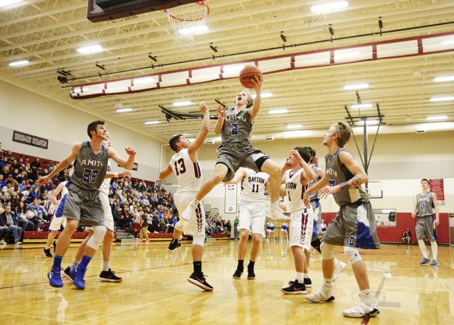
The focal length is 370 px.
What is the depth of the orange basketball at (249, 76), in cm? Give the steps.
Edges: (255, 65), (243, 86)
Real size ≈ 30.6 cm
Apparent size = √((255 − 243)² + (86 − 65)²) = 24 px
Depth = focal length × real size ÷ apparent size = 370 × 30.6 ÷ 24 = 471.8 cm
